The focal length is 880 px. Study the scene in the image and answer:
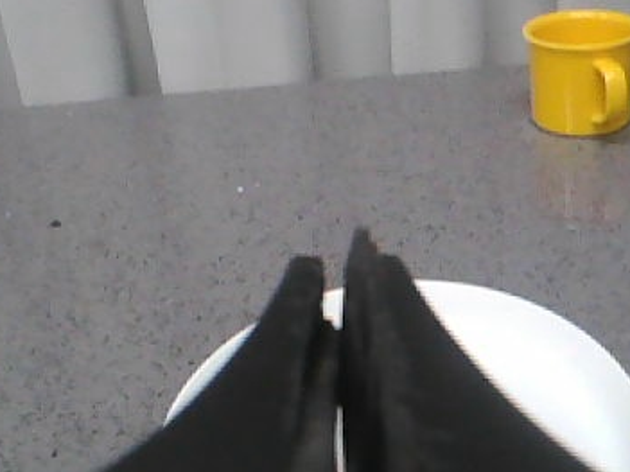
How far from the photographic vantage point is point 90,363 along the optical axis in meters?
0.44

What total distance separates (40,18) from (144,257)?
29.0cm

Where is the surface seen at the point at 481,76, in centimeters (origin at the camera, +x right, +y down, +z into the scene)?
(13.6, -12.9, 70.3)

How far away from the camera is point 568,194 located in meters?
0.52

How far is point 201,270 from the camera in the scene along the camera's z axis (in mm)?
497

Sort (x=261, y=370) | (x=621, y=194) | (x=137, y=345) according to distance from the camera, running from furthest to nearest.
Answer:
(x=621, y=194), (x=137, y=345), (x=261, y=370)

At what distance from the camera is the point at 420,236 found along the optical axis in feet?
1.64

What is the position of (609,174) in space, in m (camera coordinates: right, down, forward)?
(0.181, -0.037, 0.537)

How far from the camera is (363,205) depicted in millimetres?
538

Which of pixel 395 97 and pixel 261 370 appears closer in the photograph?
pixel 261 370

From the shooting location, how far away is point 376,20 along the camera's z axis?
2.355 feet

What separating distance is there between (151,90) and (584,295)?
447 mm

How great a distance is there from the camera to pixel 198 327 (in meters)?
0.45

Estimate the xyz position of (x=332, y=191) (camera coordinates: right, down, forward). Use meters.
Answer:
(0.011, -0.028, 0.559)

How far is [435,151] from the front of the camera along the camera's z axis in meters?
0.59

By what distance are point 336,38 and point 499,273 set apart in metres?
0.34

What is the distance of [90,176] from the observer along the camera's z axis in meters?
0.62

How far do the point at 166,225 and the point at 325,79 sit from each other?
247 millimetres

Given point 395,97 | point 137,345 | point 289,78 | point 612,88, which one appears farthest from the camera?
point 289,78

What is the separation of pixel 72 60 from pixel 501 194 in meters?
0.39

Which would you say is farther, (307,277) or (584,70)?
(584,70)

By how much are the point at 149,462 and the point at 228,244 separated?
44.6 centimetres
